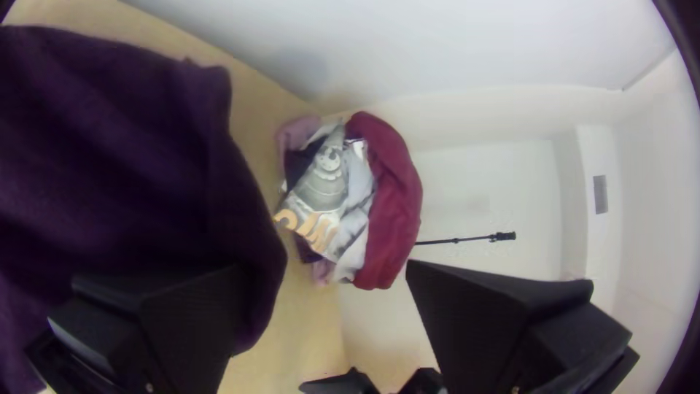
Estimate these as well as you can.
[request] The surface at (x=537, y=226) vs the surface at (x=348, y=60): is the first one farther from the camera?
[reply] yes
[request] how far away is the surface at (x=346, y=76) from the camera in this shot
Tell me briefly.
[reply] Maybe 61.9 centimeters.
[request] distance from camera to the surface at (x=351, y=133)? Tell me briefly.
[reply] Looks like 38.7 centimeters.
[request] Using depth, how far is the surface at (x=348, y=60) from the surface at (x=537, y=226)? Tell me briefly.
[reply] I'd say 167.3 centimeters.
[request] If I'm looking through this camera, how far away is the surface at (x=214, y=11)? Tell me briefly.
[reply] It's about 28.7 centimeters away.
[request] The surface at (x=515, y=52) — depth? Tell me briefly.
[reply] I'd say 43.1 centimeters.
